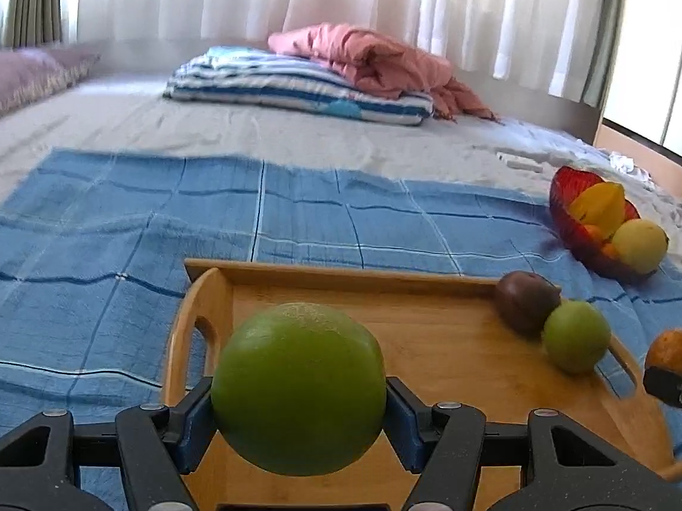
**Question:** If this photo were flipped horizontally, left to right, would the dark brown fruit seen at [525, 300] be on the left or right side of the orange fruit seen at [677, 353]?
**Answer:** right

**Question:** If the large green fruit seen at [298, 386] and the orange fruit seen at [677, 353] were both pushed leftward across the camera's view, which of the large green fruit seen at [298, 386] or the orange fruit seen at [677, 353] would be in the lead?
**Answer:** the large green fruit

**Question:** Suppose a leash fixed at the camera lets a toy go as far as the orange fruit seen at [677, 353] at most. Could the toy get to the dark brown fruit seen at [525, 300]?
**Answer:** no

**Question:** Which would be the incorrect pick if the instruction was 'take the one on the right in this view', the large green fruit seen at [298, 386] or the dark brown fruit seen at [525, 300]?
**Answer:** the large green fruit

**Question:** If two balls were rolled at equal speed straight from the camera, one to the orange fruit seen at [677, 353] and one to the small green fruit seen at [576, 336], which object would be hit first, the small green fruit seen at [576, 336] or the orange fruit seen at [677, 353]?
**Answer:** the orange fruit

